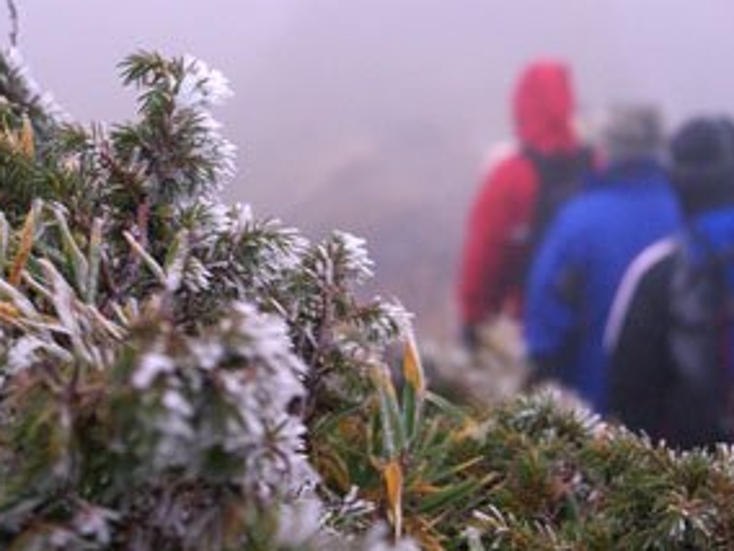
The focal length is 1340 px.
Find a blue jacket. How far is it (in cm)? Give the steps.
Location: (590, 272)
Edges: (549, 376), (637, 164)
Size in the image = sqrt((637 - 549)^2 + (376 - 164)^2) = 230 px
Real size ≈ 53.9 cm
Distance = focal length * real size / size in the image = 1340 * 53.9 / 230 = 314.0 cm
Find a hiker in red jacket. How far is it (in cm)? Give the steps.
Location: (520, 197)
Edges: (469, 345), (564, 65)
Size in the image = sqrt((564 - 469)^2 + (345 - 65)^2) = 296 px
Real size ≈ 77.6 cm
Distance = focal length * real size / size in the image = 1340 * 77.6 / 296 = 351.3 cm
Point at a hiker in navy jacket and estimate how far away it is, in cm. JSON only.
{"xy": [714, 342], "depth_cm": 283.7}
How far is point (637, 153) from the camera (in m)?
3.239
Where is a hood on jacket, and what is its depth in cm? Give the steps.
Location: (546, 107)
Edges: (541, 60), (549, 151)
Size in the image = sqrt((549 - 541)^2 + (151 - 60)^2) = 91 px
Real size ≈ 24.4 cm
Distance = focal length * real size / size in the image = 1340 * 24.4 / 91 = 359.3 cm
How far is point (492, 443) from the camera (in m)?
1.451
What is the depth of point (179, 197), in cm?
136.5
